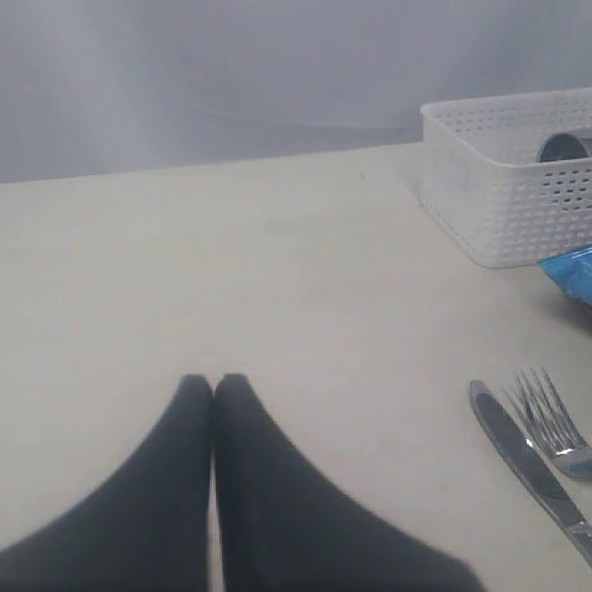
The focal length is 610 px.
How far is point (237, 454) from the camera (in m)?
0.087
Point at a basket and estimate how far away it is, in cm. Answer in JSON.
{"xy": [513, 210], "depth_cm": 44.3}
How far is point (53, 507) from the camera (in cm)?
32.2
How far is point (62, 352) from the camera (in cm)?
42.8
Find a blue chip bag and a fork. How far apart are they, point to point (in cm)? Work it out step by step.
Blue chip bag: pixel (582, 271), depth ≈ 38.8 cm
Fork: pixel (538, 406), depth ≈ 35.1 cm
Offset in the image plane ≈ 9.0 cm
Depth offset = 38.8 - 35.1 = 3.7 cm
Total distance = √(offset in the image plane² + depth offset²) = √(9.0² + 3.7²) = 9.7 cm
